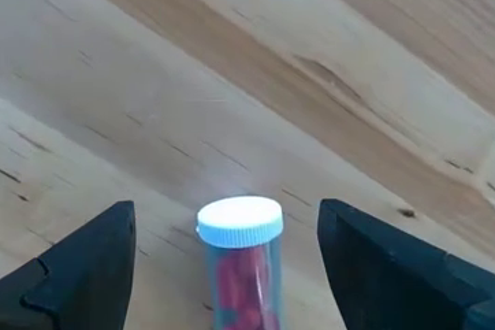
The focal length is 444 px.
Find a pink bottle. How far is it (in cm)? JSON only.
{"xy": [239, 292], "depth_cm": 12.7}
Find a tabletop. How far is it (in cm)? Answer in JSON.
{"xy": [155, 45], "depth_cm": 14.4}
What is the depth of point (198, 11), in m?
0.14
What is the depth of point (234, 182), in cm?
15.4
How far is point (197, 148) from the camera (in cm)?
15.0
